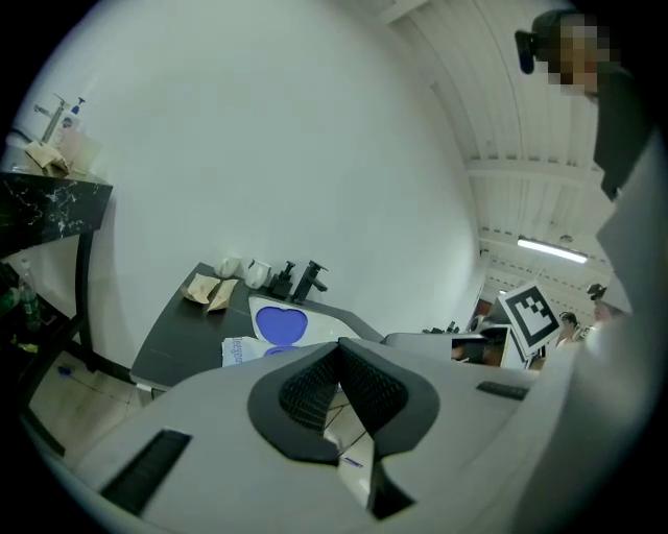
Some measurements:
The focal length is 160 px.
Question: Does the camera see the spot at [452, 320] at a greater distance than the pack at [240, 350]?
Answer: yes

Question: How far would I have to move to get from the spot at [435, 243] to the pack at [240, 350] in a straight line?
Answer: Roughly 62.3 inches.

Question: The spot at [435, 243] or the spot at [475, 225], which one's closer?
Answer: It looks like the spot at [435, 243] is nearer.

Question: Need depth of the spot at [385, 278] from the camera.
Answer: It's roughly 39.8 inches from the lens.

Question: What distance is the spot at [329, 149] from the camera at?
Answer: 22.6 inches from the camera.

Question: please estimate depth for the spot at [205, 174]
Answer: It's about 14.7 inches away.

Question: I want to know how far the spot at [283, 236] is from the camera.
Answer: Its depth is about 22.9 inches.

